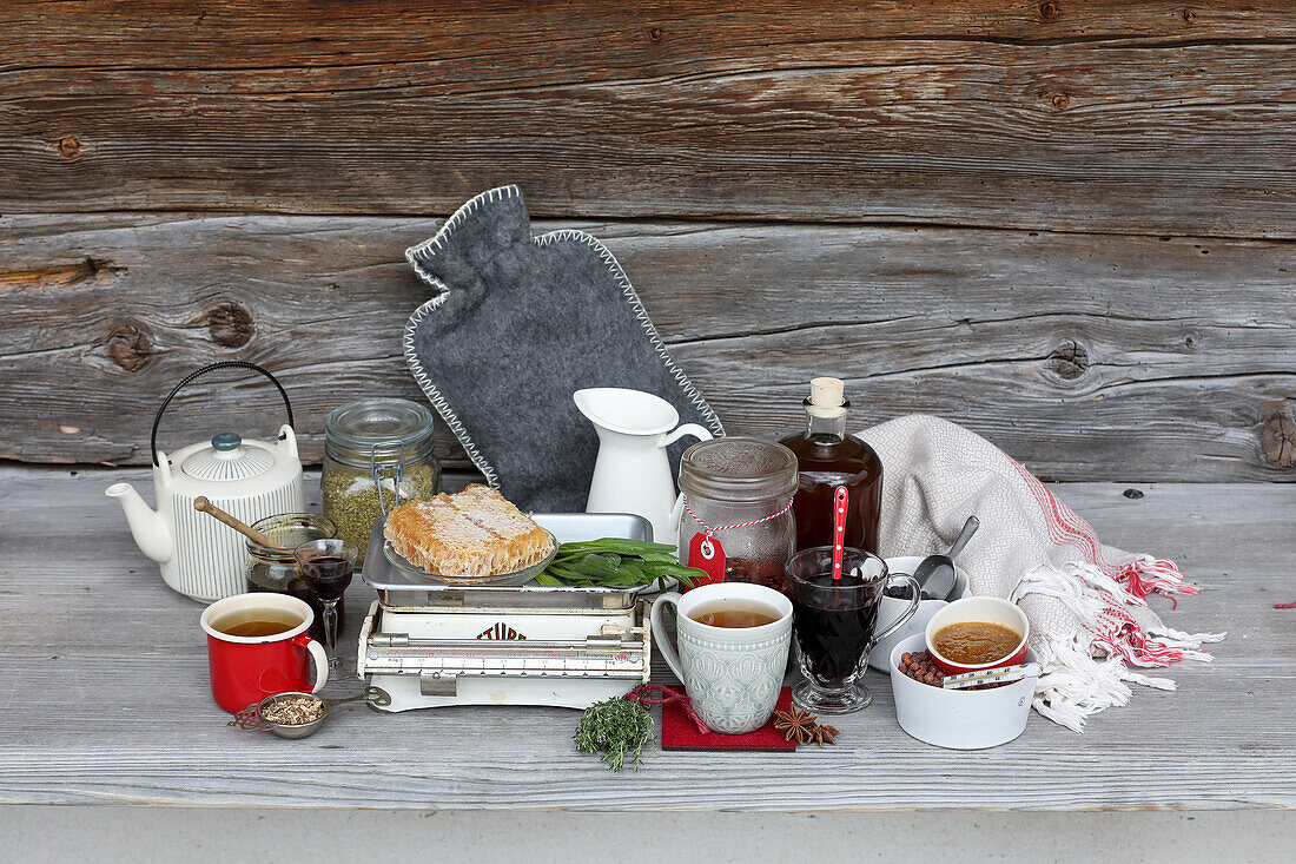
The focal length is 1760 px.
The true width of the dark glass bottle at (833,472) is 0.07 m.
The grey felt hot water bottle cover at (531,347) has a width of 0.22 m.
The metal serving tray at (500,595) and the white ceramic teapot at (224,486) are 0.30 m apart.
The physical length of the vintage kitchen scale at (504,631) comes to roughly 0.23 m.
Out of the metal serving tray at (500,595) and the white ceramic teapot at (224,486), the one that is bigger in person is the metal serving tray.
